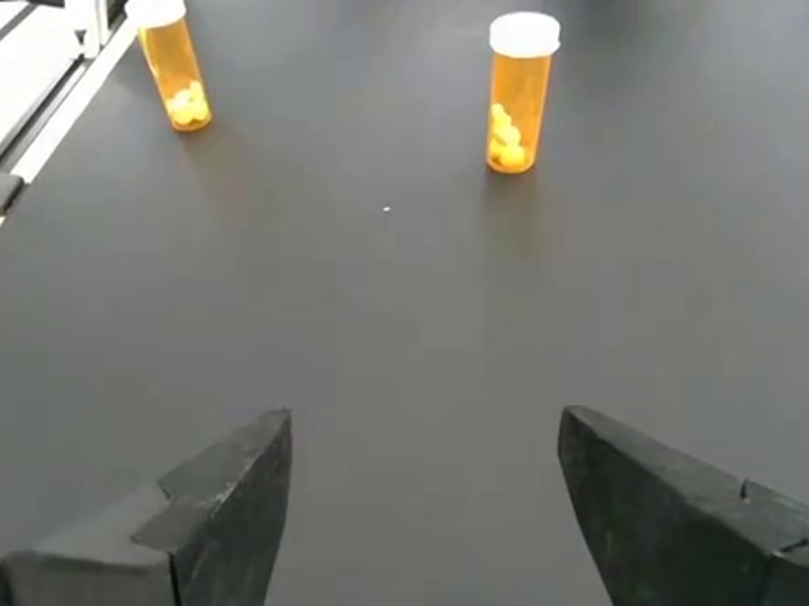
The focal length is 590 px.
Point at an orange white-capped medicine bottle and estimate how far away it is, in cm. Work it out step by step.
Pixel: (523, 29)
Endpoints: (490, 91), (545, 93)
Span in the image = sqrt((545 - 490)**2 + (93 - 91)**2) = 55 px
Actual span ~ 2.2 cm
Distance from the camera = focal length * actual span / span in the image = 590 * 2.2 / 55 = 23.6 cm
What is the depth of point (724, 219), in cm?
24.0
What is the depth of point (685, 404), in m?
0.19
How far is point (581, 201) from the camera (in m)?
0.25
